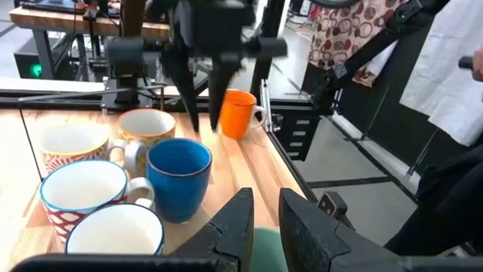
### Given the orange mug at (238,110) and the blue mug at (178,157), return the one closer to the camera.
The blue mug

### To grasp the blue mug at (178,157), what opening width is needed (meters)?
0.074 meters

### How long is the blue mug at (178,157) please (meters)?
0.122 meters

